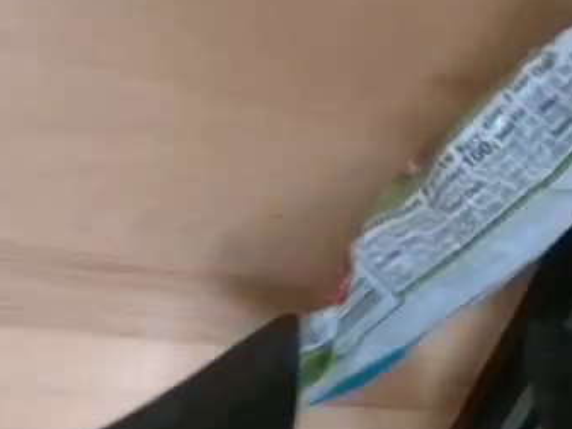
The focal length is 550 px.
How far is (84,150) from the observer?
0.134m

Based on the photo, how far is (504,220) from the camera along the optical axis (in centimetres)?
11.4

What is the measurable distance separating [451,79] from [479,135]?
0.072ft

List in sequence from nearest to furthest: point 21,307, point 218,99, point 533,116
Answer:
point 533,116, point 218,99, point 21,307

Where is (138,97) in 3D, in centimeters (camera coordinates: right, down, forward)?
(-3.2, -2.6, 12.8)

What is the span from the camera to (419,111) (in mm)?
131

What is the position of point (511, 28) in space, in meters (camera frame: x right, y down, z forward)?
(0.052, -0.043, 0.122)

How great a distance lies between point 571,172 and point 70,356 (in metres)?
0.142

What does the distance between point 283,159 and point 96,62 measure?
0.045 meters

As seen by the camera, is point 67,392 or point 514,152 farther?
point 67,392

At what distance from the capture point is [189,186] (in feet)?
0.457

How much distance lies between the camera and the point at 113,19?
120mm

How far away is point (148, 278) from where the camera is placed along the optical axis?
15.3 cm

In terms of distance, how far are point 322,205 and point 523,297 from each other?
66 millimetres

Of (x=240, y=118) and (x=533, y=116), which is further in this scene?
(x=240, y=118)

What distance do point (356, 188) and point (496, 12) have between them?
0.053 meters

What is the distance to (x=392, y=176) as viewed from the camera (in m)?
0.139

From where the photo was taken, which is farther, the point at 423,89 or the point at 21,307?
the point at 21,307

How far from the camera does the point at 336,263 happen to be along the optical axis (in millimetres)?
152

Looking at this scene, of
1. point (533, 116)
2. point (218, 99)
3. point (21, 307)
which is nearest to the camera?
point (533, 116)

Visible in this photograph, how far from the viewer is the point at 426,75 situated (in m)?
0.127

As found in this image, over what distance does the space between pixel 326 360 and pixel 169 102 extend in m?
0.069

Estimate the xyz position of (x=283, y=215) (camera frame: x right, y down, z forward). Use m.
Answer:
(0.000, 0.000, 0.144)
